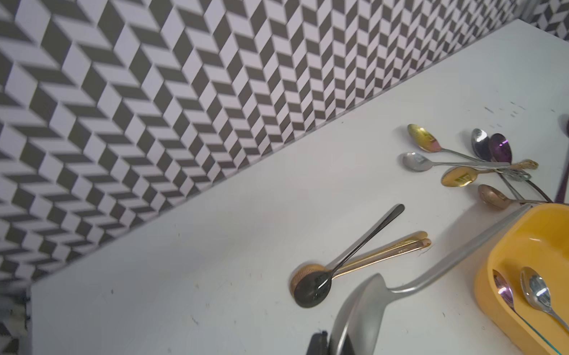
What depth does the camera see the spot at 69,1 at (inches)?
The spot at 69,1 sits about 10.2 in away.

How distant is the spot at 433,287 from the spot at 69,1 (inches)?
roughly 18.9 in

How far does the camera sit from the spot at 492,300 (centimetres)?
The spot at 492,300 sits about 23.9 cm away.

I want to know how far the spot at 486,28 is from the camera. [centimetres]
It's about 54.2 cm away.

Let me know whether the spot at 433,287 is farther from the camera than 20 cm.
Yes

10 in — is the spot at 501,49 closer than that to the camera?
No

